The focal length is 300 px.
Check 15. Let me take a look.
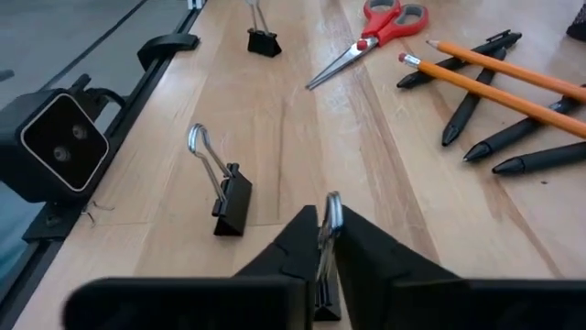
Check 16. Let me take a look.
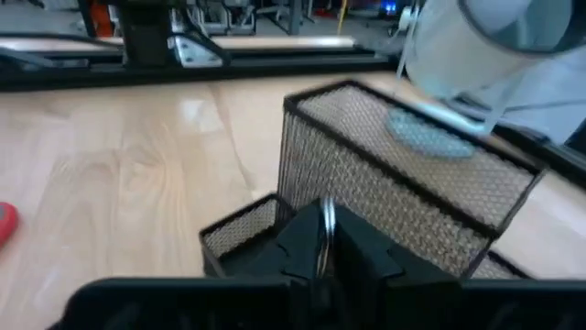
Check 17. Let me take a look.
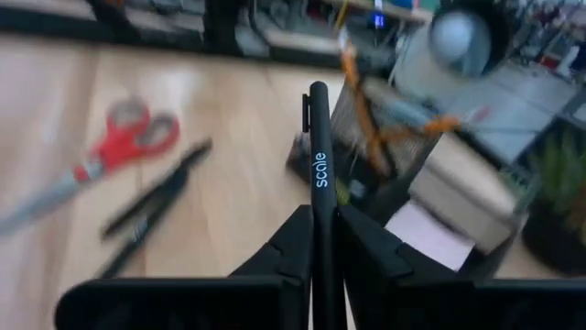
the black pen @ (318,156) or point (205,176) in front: black pen @ (318,156)
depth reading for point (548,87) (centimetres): 445.1
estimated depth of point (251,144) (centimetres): 34.0
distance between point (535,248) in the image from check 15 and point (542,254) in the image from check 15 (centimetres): 0.3
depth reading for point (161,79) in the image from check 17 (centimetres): 39.4
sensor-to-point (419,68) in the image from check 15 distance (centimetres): 22.3
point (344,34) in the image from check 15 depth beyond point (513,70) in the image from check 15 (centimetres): 9.7
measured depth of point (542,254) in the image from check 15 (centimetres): 12.9
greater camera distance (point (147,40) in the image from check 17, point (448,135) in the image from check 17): point (448,135) in the image from check 17
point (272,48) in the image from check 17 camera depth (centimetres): 52.8
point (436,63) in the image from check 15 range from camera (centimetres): 23.5
